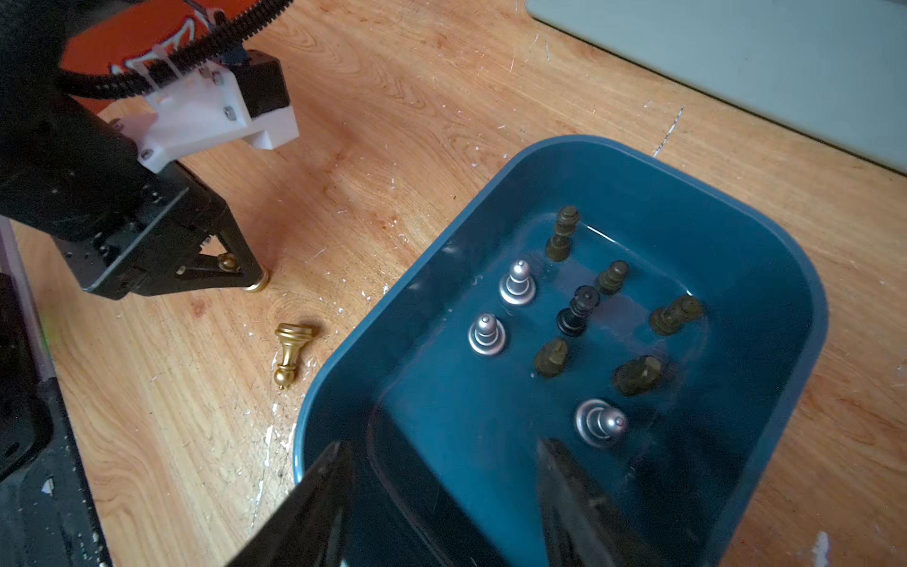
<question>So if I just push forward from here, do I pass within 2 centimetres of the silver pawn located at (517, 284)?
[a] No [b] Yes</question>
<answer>a</answer>
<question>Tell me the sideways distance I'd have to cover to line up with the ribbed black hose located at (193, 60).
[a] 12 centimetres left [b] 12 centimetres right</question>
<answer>a</answer>
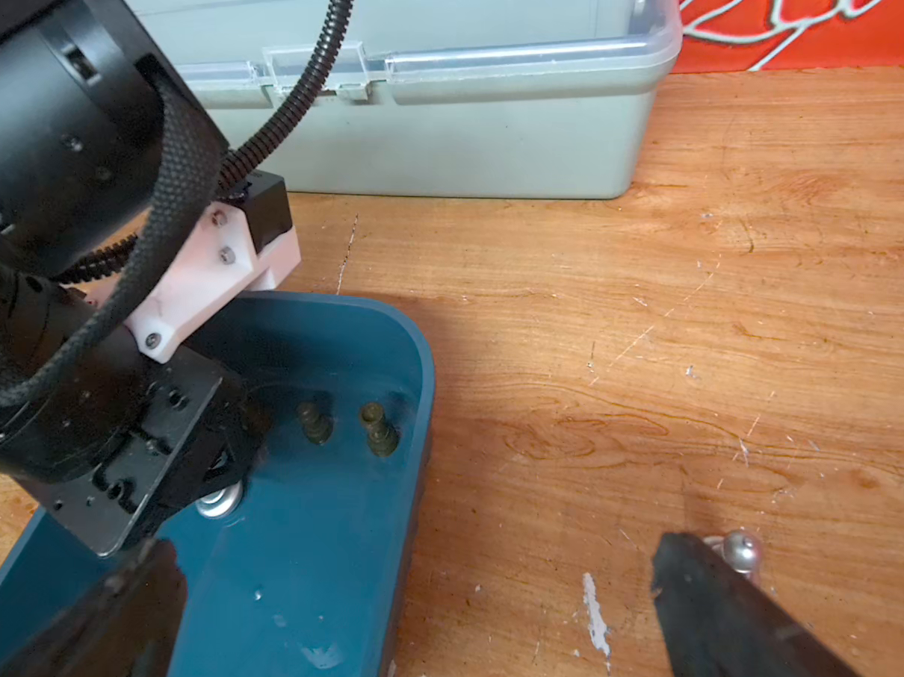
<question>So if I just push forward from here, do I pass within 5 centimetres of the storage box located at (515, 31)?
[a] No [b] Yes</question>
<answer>a</answer>
